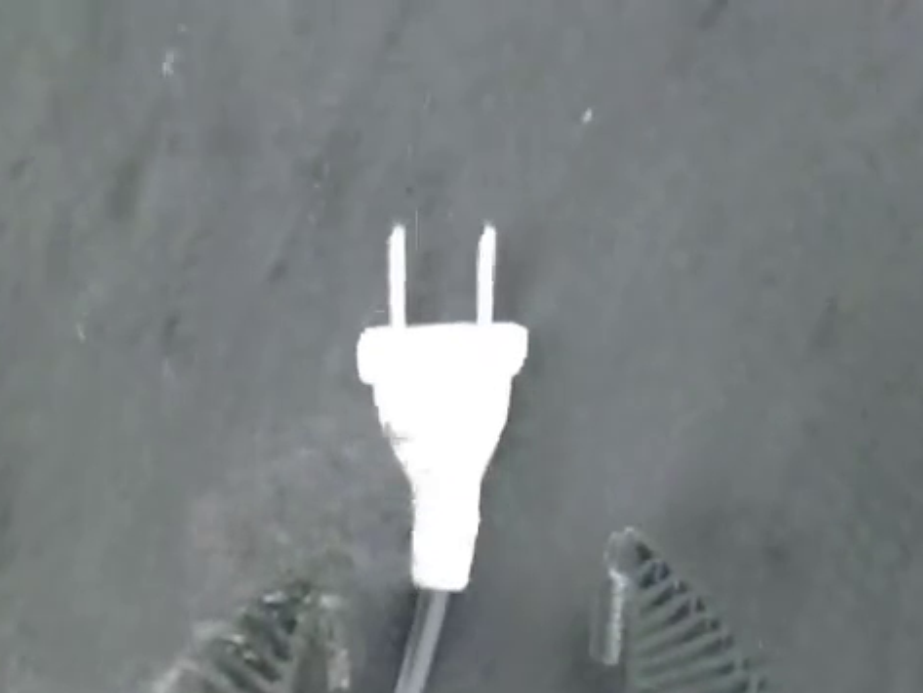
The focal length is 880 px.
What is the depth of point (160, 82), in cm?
13.0
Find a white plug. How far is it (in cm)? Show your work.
Pixel: (440, 379)
Opposite edges: (366, 383), (506, 419)
Apparent size = √((506 - 366)² + (419 - 383)²) = 145 px
True size ≈ 2.3 cm
Depth = focal length × true size / apparent size = 880 × 2.3 / 145 = 14.0 cm
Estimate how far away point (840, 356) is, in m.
0.15
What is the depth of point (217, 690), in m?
0.10
